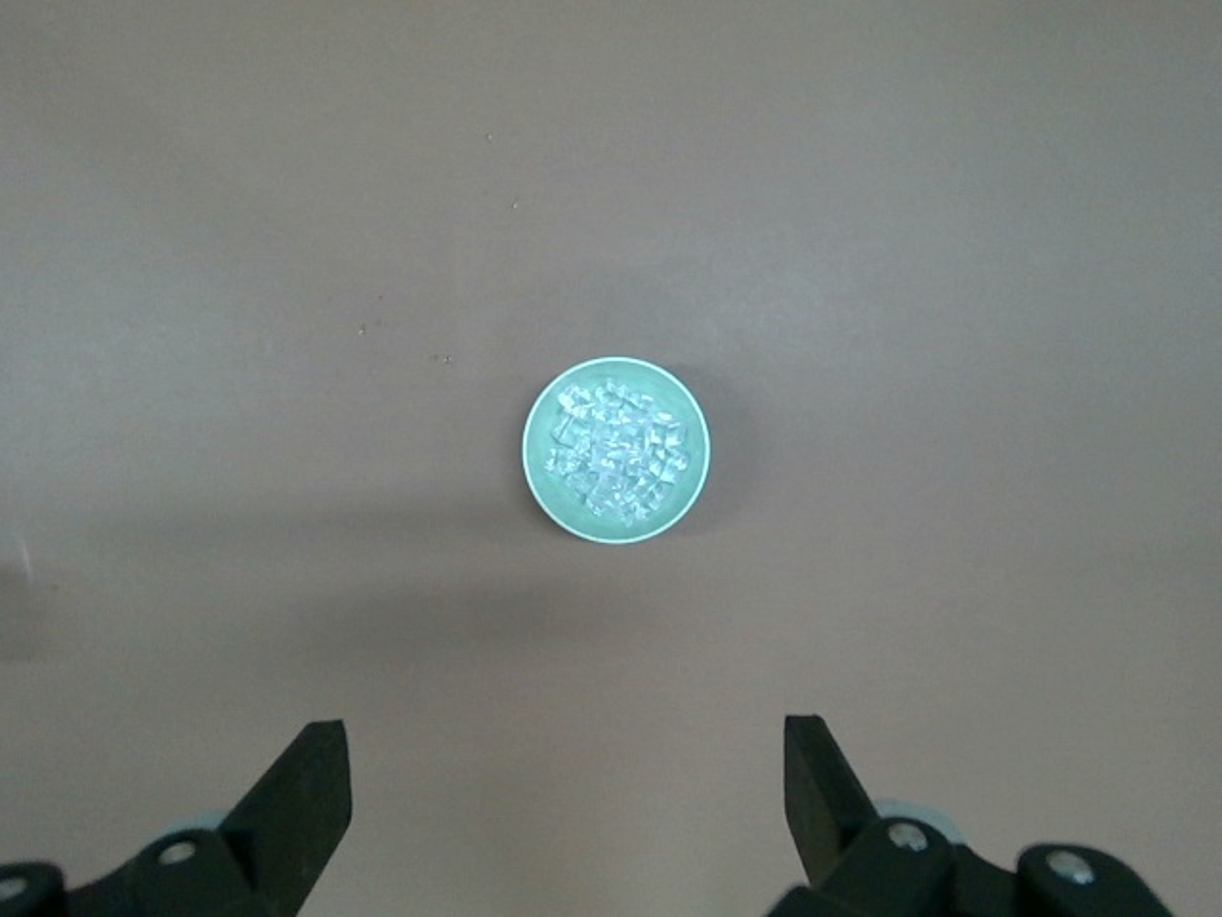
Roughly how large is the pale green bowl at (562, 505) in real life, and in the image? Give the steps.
Real size ≈ 13.6 cm
Edges: (616, 358), (616, 543)
Size in the image = 543 − 358 = 185 px
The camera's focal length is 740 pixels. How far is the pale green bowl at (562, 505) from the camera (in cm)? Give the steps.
Distance from the camera = focal length × real size ÷ size in the image = 740 × 13.6 ÷ 185 = 54.4 cm
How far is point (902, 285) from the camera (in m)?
0.56
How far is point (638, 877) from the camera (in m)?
0.62
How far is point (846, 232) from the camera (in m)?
0.56
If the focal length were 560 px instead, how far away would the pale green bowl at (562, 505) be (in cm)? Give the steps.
Distance from the camera = focal length × real size ÷ size in the image = 560 × 13.6 ÷ 185 = 41.2 cm
